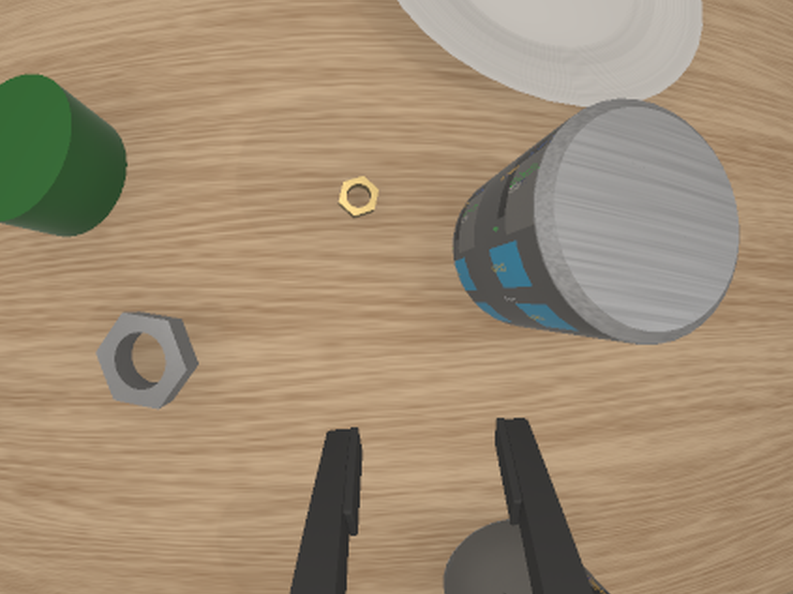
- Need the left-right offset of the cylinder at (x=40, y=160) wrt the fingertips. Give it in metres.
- 0.143 m left
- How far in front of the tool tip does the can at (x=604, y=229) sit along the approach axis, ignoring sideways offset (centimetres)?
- 2.5 cm
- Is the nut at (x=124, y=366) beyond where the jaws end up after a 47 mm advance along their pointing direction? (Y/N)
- Y
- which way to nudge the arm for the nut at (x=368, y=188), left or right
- left
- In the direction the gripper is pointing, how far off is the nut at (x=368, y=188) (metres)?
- 0.122 m
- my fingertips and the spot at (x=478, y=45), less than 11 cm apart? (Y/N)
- N
